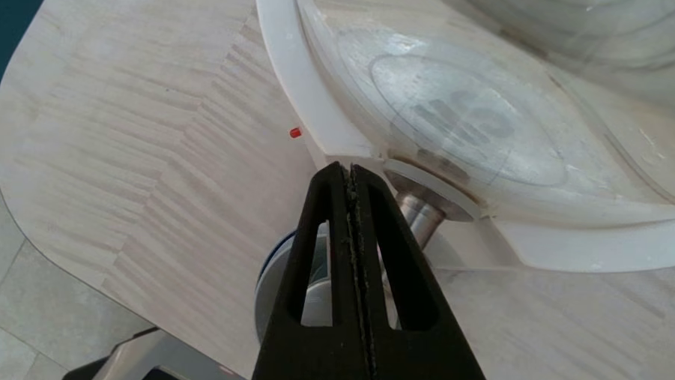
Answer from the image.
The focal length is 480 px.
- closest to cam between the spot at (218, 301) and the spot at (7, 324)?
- The spot at (218, 301) is the nearer one.
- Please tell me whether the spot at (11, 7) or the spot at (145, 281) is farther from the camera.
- The spot at (11, 7), by depth.
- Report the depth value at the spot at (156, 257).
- I'd say 38.8 centimeters.
